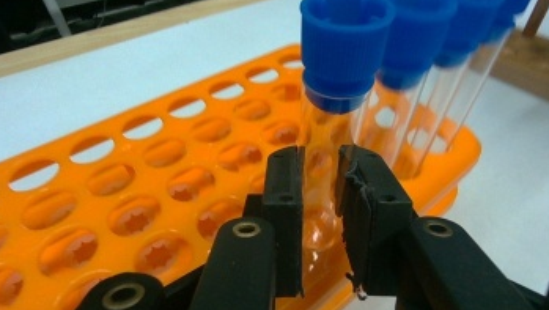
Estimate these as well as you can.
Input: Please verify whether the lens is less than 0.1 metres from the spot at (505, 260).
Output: no
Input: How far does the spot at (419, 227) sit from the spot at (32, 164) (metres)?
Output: ~0.150 metres
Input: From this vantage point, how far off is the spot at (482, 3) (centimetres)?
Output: ~8.0 centimetres
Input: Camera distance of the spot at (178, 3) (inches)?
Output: ~79.7 inches
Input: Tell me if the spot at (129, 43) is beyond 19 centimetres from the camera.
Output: yes
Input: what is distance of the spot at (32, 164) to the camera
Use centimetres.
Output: ~14.4 centimetres
